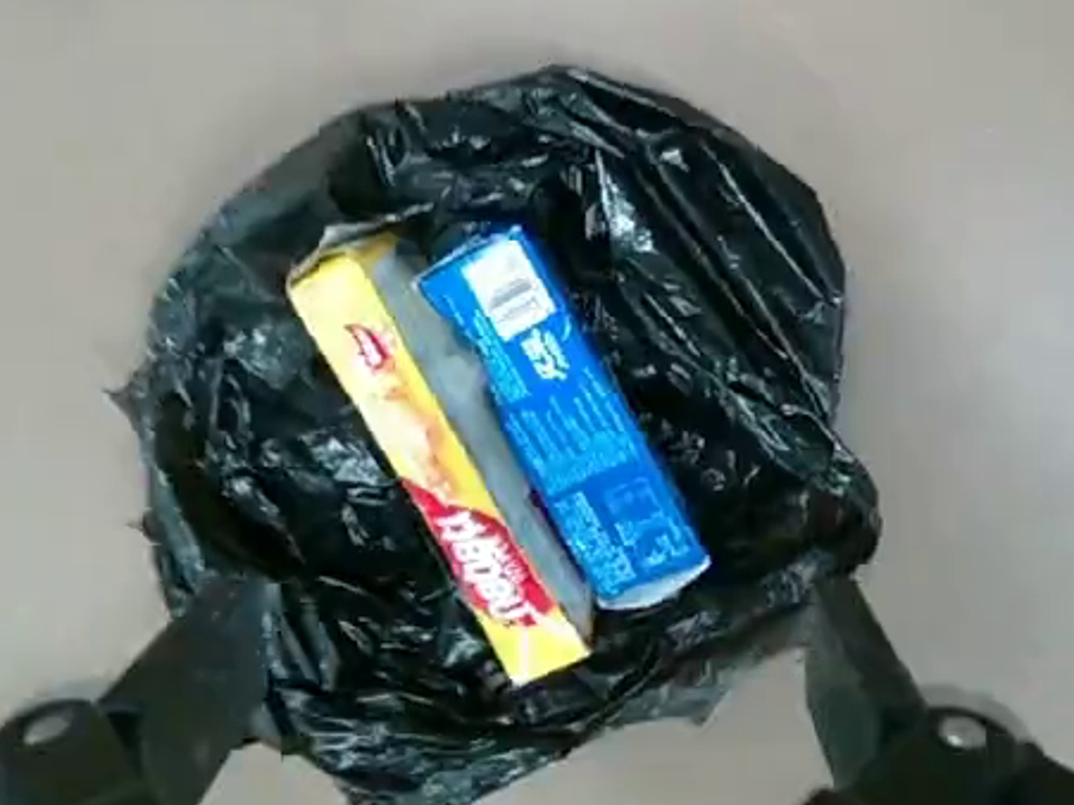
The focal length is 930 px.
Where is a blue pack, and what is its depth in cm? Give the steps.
Location: (589, 458)
Edge pixels: (467, 247), (665, 597)
Apparent size = sqrt((665 - 467)**2 + (597 - 247)**2) = 402 px
True size ~ 18.4 cm
Distance = focal length * true size / apparent size = 930 * 18.4 / 402 = 42.6 cm
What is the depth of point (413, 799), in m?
0.449
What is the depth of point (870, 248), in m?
0.433
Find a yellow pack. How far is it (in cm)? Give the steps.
Location: (334, 289)
Edge pixels: (332, 247), (536, 678)
Apparent size = sqrt((536 - 332)**2 + (678 - 247)**2) = 477 px
True size ~ 20.3 cm
Distance = focal length * true size / apparent size = 930 * 20.3 / 477 = 39.6 cm
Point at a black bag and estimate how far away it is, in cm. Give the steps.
Location: (694, 253)
Edge pixels: (156, 549), (842, 301)
Apparent size = sqrt((842 - 156)**2 + (549 - 301)**2) = 729 px
True size ~ 34.4 cm
Distance = focal length * true size / apparent size = 930 * 34.4 / 729 = 43.9 cm
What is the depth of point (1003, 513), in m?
0.464
